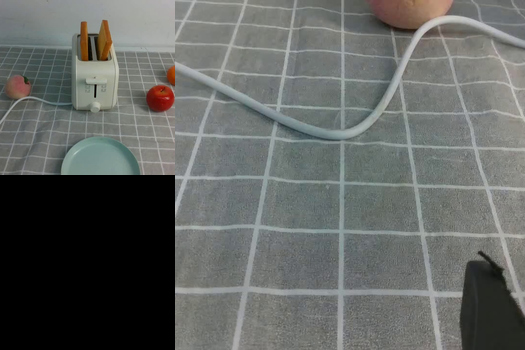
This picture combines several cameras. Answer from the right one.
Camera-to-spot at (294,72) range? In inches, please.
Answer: 13.4 inches
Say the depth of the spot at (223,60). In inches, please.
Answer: 13.3 inches
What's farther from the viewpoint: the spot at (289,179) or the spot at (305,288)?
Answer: The spot at (289,179)
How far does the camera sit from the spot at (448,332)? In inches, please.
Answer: 8.1 inches
